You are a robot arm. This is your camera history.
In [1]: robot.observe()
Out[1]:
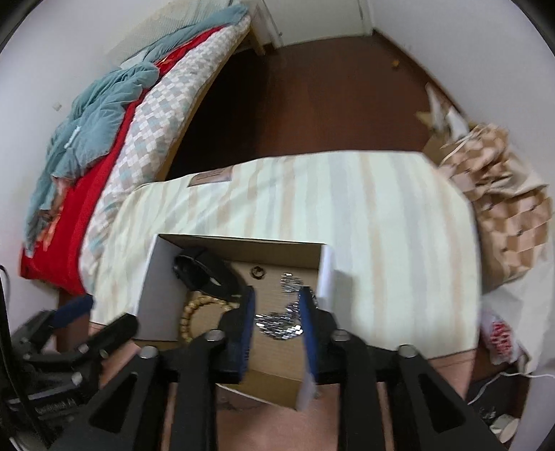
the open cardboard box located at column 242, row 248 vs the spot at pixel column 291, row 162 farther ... the spot at pixel column 291, row 162
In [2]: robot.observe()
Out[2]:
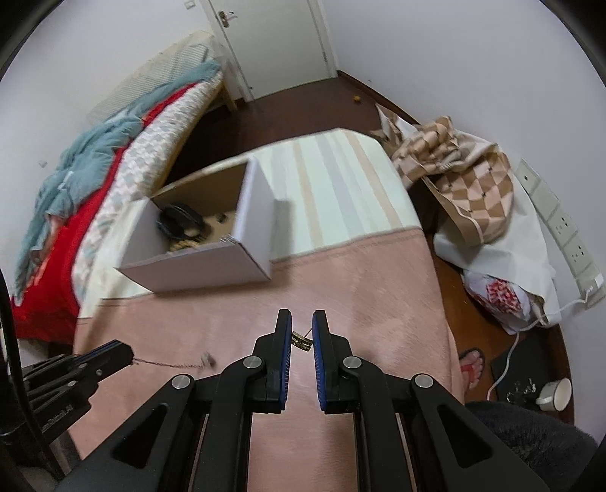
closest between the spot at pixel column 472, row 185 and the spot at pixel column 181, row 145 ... the spot at pixel column 472, row 185
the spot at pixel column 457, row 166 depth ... 0.505 m
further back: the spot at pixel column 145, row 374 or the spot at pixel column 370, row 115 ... the spot at pixel column 370, row 115
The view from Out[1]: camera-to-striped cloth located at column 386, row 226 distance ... 0.208 m
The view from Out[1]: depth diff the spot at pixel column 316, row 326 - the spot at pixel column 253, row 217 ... -0.180 m
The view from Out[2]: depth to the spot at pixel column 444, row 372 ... 0.148 m
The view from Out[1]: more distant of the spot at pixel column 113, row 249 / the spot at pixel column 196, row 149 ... the spot at pixel column 196, row 149
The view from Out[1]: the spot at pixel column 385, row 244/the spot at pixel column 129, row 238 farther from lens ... the spot at pixel column 129, row 238
